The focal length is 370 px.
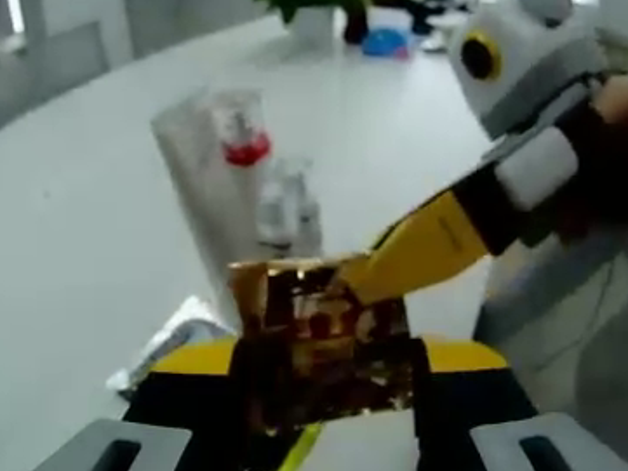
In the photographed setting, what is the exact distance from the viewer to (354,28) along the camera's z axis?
950 mm

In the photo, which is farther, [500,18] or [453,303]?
[453,303]

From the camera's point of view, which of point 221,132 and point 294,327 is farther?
point 221,132

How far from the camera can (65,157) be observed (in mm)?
555

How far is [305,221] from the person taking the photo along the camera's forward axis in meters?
0.280

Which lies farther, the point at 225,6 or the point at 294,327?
the point at 225,6

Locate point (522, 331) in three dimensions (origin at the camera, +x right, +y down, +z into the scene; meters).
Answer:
(0.171, 0.085, 0.264)

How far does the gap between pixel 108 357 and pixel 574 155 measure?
0.350 meters

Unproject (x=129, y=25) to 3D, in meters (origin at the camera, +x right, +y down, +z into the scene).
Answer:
(-1.723, -1.864, 2.671)

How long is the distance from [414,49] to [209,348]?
99.7 cm

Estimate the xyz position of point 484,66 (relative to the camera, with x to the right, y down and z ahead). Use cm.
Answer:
(8.9, -8.5, 16.2)

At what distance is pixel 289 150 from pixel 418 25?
2.536ft

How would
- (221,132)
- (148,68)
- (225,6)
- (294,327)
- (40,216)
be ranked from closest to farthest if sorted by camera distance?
1. (294,327)
2. (221,132)
3. (40,216)
4. (148,68)
5. (225,6)

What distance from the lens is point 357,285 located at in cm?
12.8

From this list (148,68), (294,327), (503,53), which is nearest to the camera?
(294,327)

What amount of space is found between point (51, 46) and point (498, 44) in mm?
1983

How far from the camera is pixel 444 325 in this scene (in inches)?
11.44

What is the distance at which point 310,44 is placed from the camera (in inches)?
36.71

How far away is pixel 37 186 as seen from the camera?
0.486 meters

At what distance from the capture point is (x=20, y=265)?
35.6cm

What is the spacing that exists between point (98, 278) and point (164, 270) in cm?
7.9

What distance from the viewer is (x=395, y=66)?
79.9 centimetres
